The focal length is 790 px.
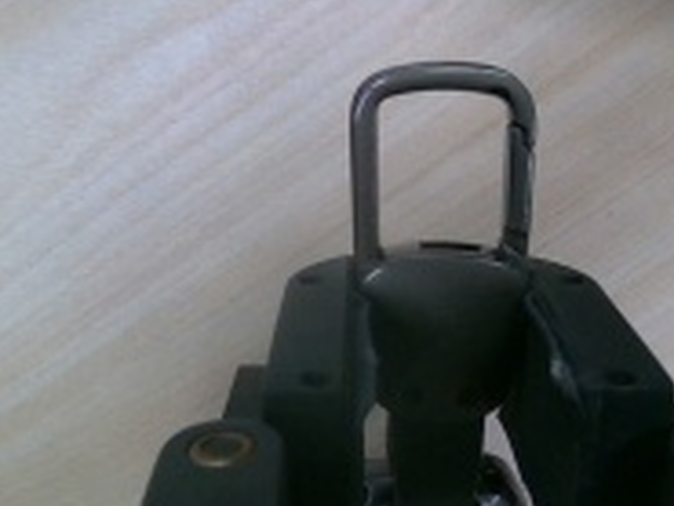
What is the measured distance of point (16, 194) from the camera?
158 millimetres

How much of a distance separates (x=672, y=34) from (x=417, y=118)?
0.057m

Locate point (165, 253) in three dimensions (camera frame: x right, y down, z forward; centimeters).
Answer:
(-3.5, 0.0, 16.2)

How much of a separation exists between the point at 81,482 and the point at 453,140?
0.346 feet

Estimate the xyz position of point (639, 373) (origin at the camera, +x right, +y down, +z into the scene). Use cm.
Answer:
(3.0, 1.2, 7.8)

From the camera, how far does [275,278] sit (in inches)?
6.46

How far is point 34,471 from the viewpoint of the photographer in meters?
0.165

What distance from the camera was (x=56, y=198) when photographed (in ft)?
0.521

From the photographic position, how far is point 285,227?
163 mm

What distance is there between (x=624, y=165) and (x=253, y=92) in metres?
0.080

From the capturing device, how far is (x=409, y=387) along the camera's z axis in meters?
0.108

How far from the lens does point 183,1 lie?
0.157 m

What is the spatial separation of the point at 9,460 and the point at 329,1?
0.114m

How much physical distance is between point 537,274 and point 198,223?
7.7 cm

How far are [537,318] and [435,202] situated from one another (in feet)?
0.242

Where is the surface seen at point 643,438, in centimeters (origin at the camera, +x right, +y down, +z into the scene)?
(3.0, 1.8, 7.6)

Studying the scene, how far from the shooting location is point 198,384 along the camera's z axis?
165 millimetres

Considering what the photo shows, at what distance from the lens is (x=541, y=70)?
164 millimetres
